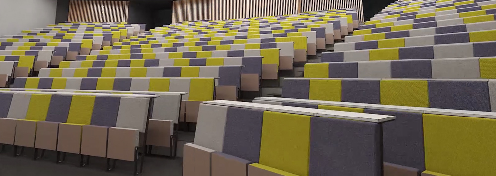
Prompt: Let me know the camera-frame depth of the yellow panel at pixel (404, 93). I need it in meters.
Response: 3.15 m

